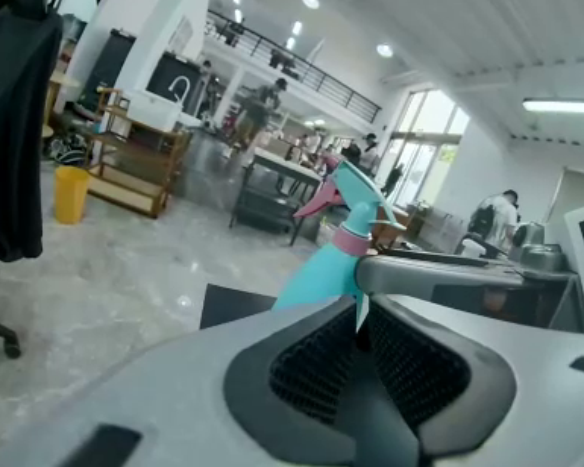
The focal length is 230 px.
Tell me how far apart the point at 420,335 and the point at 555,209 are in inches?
176.65

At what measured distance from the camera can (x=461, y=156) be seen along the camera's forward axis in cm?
366.8

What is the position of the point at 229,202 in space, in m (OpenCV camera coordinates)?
(-0.686, -0.324, 2.567)

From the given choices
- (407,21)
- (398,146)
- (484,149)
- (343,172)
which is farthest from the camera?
(398,146)

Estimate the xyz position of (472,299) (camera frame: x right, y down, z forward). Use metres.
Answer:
(0.103, 0.045, 0.111)

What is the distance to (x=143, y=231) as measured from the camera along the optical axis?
165.2 cm

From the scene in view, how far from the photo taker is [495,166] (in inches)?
118.34

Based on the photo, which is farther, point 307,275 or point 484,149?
point 484,149

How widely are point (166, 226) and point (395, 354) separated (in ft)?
6.717

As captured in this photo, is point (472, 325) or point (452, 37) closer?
point (472, 325)

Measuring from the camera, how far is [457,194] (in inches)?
148.45

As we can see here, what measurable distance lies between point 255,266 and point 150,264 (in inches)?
29.32

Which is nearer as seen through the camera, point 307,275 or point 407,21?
point 307,275

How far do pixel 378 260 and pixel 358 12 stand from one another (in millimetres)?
2882

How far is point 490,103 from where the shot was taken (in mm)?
2214

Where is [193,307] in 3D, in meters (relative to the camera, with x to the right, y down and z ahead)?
(-0.530, 0.398, 1.261)

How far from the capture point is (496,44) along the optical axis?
1.189 m

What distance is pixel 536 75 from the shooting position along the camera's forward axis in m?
1.097

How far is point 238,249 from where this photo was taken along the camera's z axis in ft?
6.587

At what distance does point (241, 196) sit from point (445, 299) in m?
2.293

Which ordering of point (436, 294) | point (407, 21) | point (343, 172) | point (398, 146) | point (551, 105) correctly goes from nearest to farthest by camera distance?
1. point (436, 294)
2. point (343, 172)
3. point (551, 105)
4. point (407, 21)
5. point (398, 146)

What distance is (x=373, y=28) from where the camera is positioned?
1781mm

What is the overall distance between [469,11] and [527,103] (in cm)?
126.0
